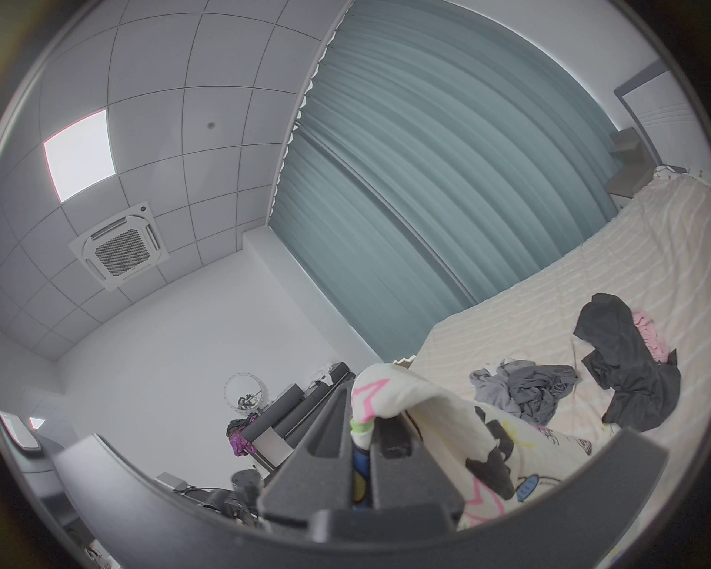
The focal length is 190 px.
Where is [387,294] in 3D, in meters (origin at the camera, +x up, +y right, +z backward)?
(-0.104, 0.350, -2.035)

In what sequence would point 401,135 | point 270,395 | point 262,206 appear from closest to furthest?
point 401,135 < point 270,395 < point 262,206

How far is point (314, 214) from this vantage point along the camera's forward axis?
7.121ft

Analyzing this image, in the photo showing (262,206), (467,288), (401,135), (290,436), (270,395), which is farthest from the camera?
(262,206)

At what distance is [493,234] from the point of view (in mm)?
1149

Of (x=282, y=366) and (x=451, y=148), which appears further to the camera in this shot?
(x=282, y=366)

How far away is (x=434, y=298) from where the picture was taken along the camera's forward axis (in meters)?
1.692

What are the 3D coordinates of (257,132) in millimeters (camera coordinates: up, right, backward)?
(1573, -1010, -1519)

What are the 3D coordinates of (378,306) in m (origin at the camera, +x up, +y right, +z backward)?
(-0.250, 0.272, -2.206)

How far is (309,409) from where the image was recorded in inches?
77.33

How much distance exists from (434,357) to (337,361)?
1710 mm

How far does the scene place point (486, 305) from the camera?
1.107 m

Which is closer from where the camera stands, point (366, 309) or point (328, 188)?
point (328, 188)

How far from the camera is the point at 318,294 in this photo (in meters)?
2.742

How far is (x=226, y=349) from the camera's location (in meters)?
2.132

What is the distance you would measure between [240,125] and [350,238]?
5.313 ft

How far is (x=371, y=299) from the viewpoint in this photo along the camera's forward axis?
2.217 meters

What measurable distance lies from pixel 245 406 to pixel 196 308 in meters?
1.448

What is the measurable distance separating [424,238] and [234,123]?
2.050 meters

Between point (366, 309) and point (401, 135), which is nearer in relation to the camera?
point (401, 135)

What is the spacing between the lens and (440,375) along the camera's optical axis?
0.898 metres

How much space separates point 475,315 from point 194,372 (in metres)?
2.990

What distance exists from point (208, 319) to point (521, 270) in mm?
3405
